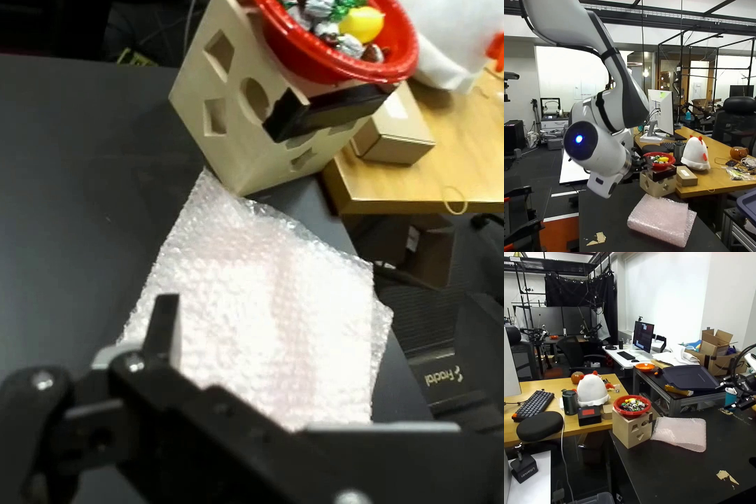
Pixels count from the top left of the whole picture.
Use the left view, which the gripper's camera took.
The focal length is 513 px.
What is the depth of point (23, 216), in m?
0.427
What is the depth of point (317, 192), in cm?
59.1
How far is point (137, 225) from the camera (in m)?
0.468
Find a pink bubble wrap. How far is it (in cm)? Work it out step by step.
Pixel: (252, 309)
Endpoints: (158, 254), (378, 370)
Size in pixels = sqrt((378 - 158)**2 + (370 - 254)**2) = 249 px
Actual size ~ 23.8 cm
Depth = focal length * actual size / size in pixels = 513 * 23.8 / 249 = 49.0 cm
